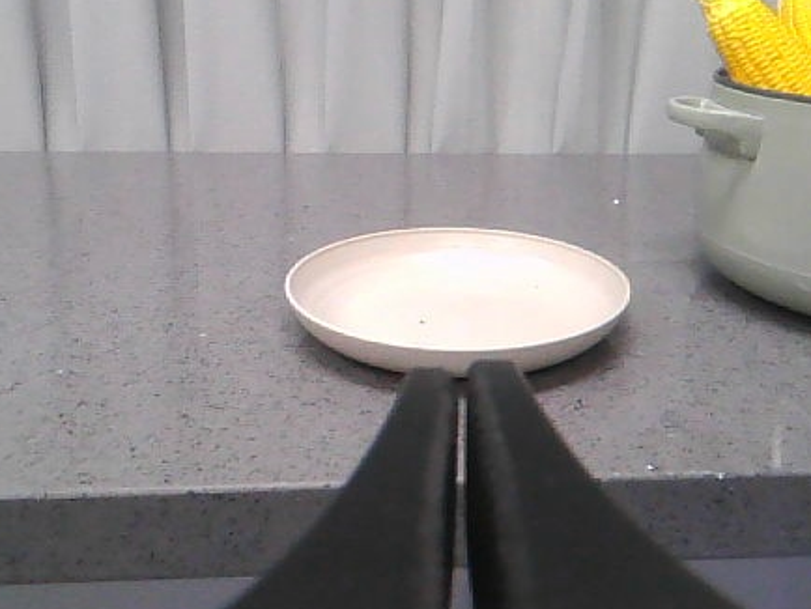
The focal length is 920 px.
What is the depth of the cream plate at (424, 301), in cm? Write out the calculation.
True size: about 18.4 cm
Edges: (288, 301), (626, 301)
Apparent size = 626 - 288 = 338 px
Distance from the camera = focal length * true size / apparent size = 920 * 18.4 / 338 = 50.1 cm
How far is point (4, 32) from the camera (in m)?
0.928
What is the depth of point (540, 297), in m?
0.550
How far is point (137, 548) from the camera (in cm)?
37.3
